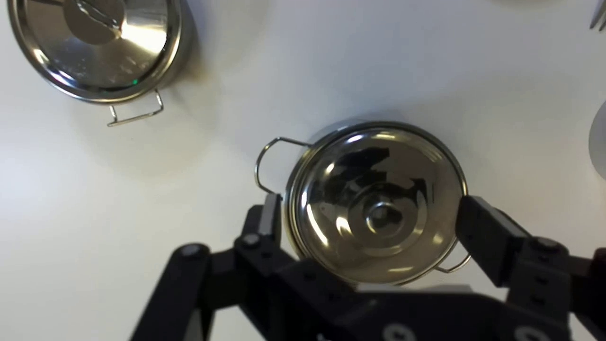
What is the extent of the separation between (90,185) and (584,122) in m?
0.350

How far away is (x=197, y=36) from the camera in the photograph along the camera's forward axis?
234 mm

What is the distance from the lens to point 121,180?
257 mm

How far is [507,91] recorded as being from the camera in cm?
23.1

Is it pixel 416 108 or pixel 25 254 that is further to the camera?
pixel 25 254

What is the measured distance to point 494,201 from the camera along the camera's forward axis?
0.247 m

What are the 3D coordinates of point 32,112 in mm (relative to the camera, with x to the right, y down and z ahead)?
(-193, -42, 248)

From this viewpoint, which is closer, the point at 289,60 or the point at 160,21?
the point at 160,21

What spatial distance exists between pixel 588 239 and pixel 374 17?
0.218 metres

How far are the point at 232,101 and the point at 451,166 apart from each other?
0.489 ft

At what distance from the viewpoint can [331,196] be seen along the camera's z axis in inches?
6.77

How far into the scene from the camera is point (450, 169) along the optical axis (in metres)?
0.170

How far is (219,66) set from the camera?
23.7cm

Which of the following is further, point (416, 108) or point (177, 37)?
point (416, 108)

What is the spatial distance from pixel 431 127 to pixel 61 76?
0.233 meters

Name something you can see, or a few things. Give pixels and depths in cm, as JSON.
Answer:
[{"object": "silver pot", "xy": [374, 203], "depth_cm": 16.9}]

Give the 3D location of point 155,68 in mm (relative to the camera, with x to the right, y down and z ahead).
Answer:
(-87, -61, 204)

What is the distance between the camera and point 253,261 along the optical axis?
0.367ft
